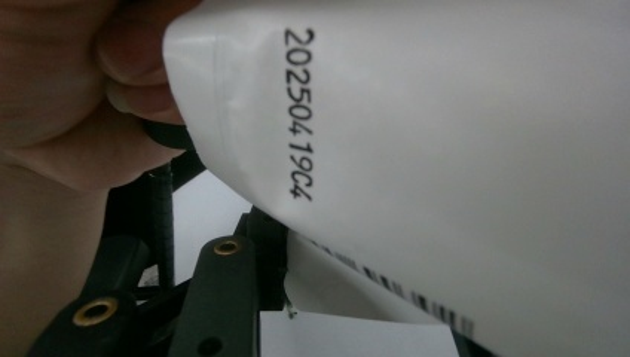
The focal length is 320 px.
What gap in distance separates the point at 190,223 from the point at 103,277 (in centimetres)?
8.9

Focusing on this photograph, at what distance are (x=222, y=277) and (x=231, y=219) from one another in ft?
0.770

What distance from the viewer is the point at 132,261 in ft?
0.945

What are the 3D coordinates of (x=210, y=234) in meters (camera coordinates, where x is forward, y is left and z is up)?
(0.306, 0.099, -0.053)

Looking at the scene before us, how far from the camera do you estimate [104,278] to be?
10.74 inches

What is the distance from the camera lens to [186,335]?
6.2 cm

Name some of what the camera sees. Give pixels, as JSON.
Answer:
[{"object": "printed date code", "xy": [299, 115]}]

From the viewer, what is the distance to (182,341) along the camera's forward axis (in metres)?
0.061

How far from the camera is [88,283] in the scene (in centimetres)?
27.1

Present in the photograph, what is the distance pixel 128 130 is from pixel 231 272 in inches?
2.55

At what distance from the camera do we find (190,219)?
341 mm

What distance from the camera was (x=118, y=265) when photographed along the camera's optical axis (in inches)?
11.14

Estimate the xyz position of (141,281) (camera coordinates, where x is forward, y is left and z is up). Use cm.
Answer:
(29.2, 15.7, -9.4)

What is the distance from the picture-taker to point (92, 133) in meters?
0.104
